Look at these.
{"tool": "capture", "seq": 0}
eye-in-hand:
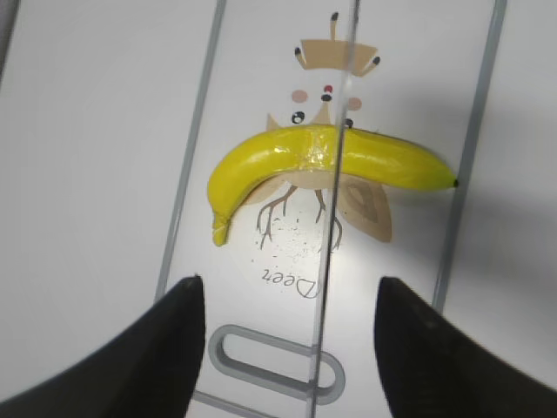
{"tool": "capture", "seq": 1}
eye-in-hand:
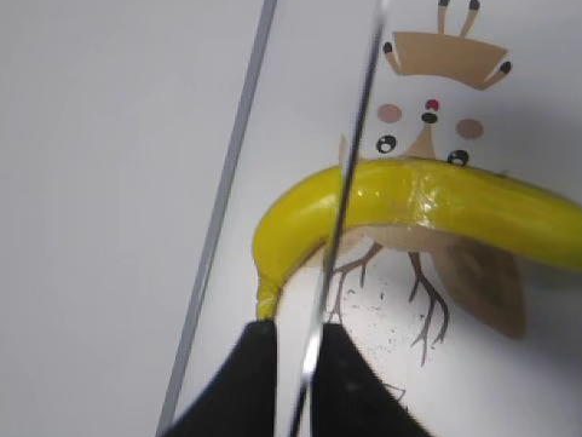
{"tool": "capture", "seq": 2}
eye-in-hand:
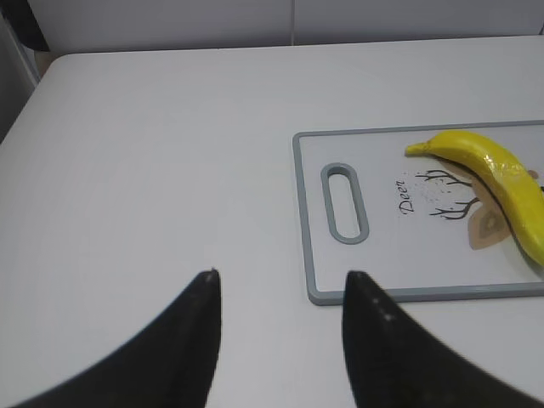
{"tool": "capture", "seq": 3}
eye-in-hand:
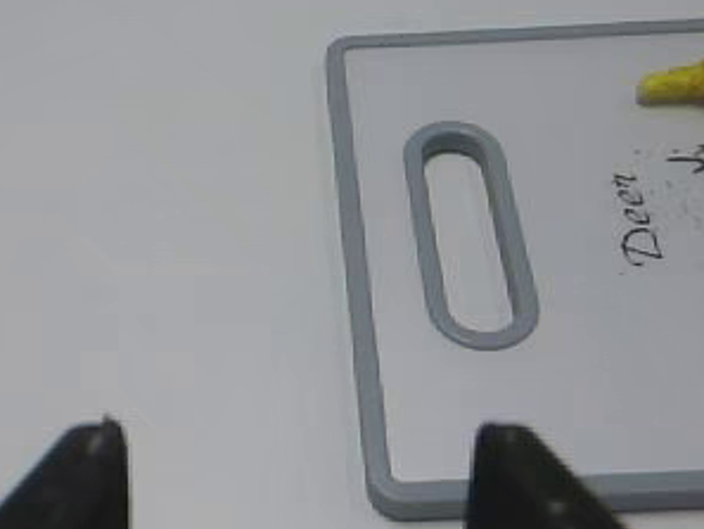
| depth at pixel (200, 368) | 0.413 m |
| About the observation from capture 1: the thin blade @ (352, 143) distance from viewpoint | 0.334 m |
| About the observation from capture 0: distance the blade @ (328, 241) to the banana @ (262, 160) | 0.081 m |
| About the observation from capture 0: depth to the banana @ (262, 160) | 0.311 m |
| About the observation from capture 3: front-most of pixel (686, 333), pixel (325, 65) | pixel (686, 333) |
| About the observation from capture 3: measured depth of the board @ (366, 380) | 0.407 m |
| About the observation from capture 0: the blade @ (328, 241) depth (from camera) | 0.330 m |
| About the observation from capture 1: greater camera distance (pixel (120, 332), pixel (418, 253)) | pixel (120, 332) |
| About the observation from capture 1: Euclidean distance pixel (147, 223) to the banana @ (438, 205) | 0.181 m |
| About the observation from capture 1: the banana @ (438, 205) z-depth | 0.289 m |
